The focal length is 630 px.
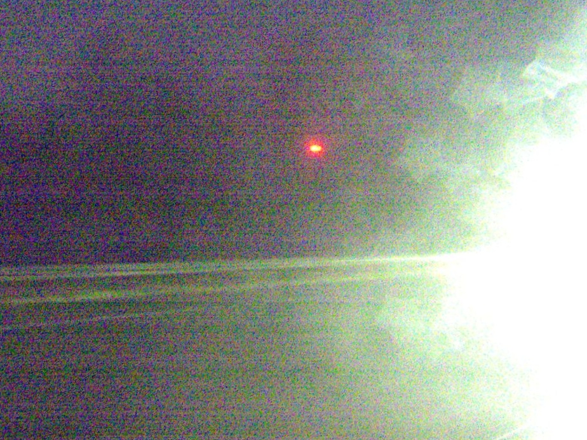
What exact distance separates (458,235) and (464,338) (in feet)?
110

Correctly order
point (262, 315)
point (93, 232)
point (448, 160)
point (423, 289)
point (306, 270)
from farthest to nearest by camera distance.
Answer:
point (448, 160), point (306, 270), point (93, 232), point (423, 289), point (262, 315)

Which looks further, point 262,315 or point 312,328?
point 262,315

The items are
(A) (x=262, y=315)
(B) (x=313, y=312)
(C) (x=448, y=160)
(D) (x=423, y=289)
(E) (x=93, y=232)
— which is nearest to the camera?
(A) (x=262, y=315)

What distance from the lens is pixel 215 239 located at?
86.5ft

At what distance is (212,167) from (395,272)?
864cm

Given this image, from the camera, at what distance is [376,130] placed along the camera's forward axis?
39.2m

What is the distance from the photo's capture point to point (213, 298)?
557 inches

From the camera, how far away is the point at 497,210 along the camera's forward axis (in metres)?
46.7

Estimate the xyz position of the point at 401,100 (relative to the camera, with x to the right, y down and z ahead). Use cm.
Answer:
(622, -677, 3900)

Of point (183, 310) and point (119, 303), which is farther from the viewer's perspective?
point (119, 303)

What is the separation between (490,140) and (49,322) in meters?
46.3

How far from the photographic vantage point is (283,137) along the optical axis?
108 ft

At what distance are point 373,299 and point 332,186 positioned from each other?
71.0 ft

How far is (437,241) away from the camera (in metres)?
39.3

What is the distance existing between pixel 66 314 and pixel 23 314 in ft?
2.50

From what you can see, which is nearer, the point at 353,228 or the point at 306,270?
the point at 306,270

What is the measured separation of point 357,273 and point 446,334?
12246 mm

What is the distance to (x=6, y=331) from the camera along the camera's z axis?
8.74 meters

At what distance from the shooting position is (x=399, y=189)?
41.9 metres

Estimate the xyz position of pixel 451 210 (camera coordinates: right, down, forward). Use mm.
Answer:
(9090, -514, 39101)

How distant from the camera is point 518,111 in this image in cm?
5150

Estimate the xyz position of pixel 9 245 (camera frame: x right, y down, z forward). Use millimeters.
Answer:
(-8888, 772, 18727)
